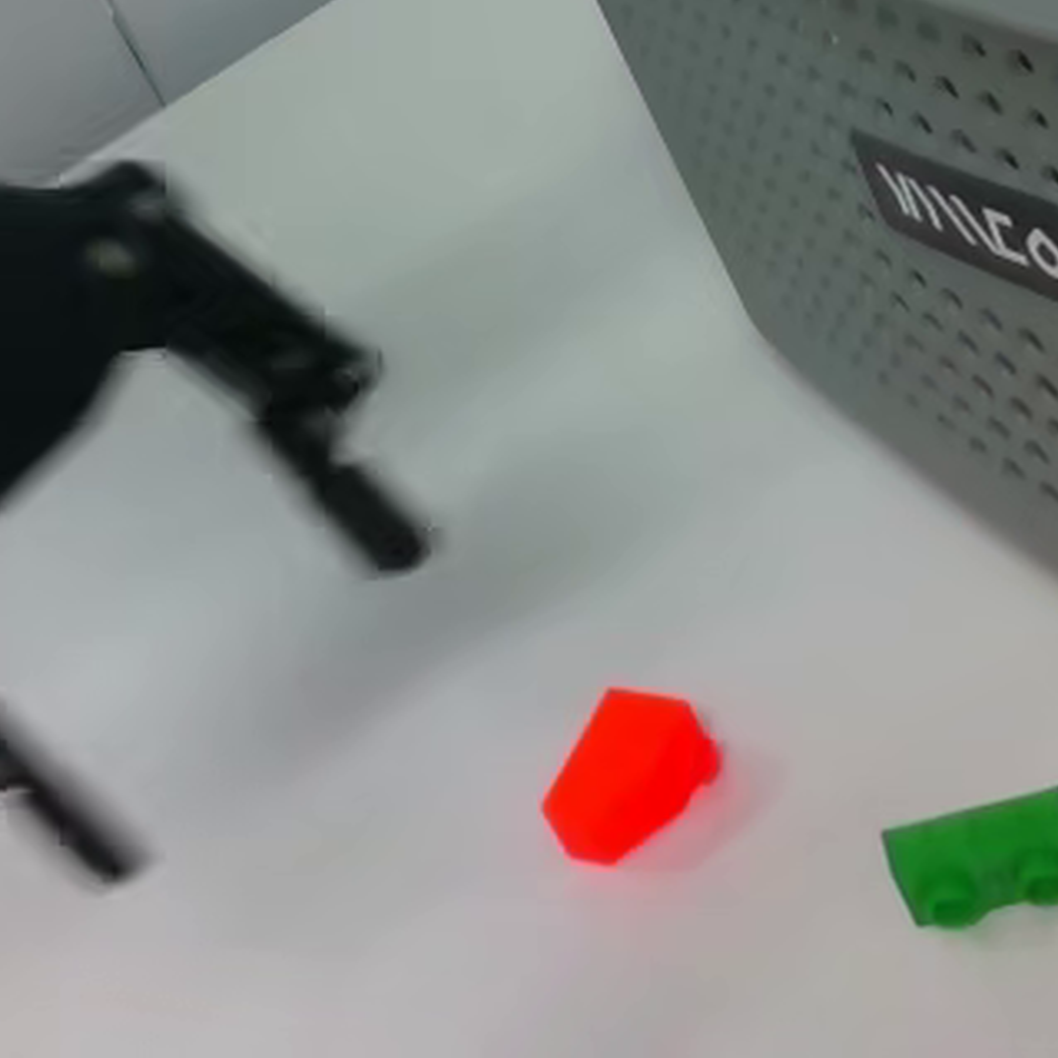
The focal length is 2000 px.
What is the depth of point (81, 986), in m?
0.432
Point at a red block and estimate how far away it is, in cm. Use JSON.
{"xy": [635, 774], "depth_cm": 39.0}
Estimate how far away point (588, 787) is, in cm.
39.1
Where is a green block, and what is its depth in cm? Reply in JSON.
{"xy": [990, 860], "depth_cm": 34.2}
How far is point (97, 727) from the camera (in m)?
0.500
